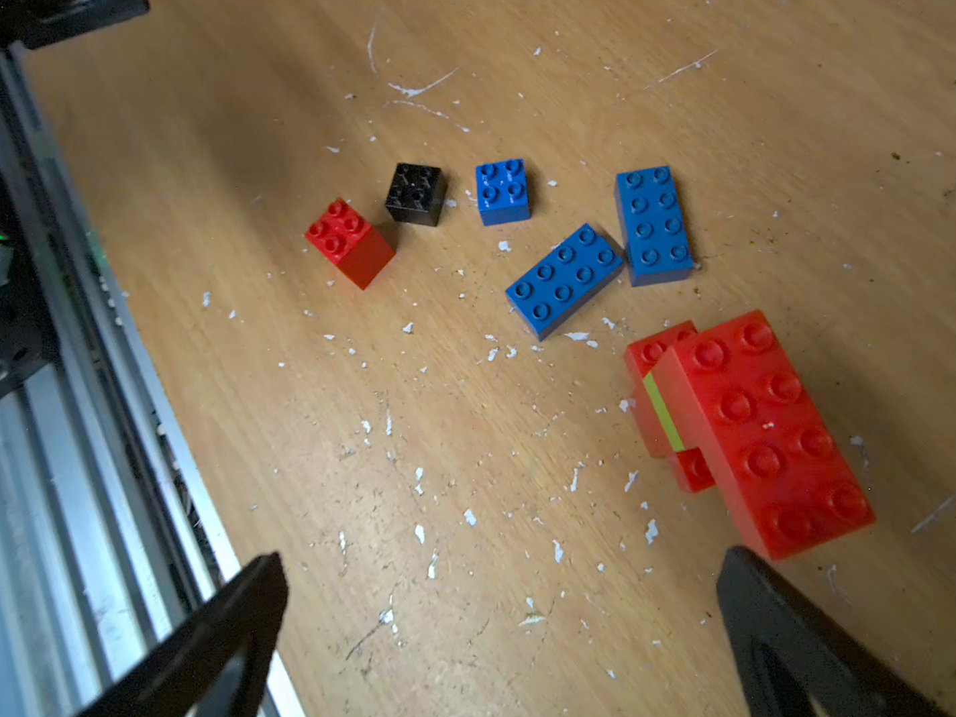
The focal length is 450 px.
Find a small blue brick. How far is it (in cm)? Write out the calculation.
Position in the image: (569, 276)
Edge pixels: (523, 316), (609, 242)
Size in the image = sqrt((609 - 523)^2 + (316 - 242)^2) = 113 px
Actual size ≈ 6.2 cm
Distance = focal length * actual size / size in the image = 450 * 6.2 / 113 = 24.7 cm
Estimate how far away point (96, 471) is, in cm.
29.6
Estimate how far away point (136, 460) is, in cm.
31.1
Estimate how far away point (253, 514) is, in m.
0.270
